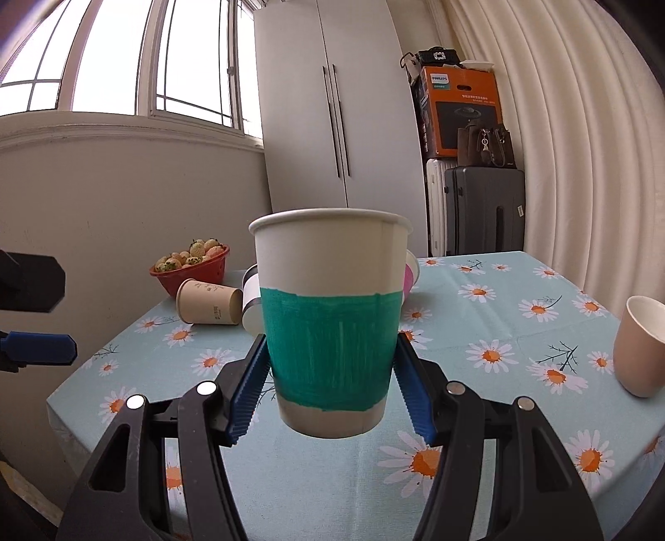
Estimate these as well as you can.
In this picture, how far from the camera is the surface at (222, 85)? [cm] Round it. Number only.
110
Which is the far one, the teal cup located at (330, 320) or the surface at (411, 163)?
surface at (411, 163)
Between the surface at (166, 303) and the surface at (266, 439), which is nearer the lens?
surface at (266, 439)
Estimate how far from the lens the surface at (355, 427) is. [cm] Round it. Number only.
9
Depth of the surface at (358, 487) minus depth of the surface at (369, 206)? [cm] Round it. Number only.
-144
